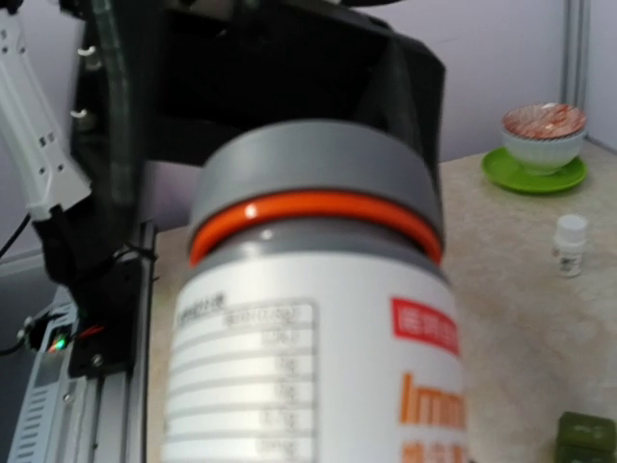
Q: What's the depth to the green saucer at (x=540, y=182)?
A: About 0.639 m.
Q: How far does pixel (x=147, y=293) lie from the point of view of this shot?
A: About 0.571 m.
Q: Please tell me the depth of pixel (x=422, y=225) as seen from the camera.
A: About 0.084 m.
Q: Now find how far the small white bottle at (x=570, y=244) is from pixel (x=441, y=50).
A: About 0.398 m.
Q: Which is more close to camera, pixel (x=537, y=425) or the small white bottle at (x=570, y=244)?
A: Pixel (x=537, y=425).
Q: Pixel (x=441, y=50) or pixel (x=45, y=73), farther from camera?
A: Pixel (x=441, y=50).
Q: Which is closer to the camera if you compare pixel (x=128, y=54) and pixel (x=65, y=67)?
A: Pixel (x=128, y=54).
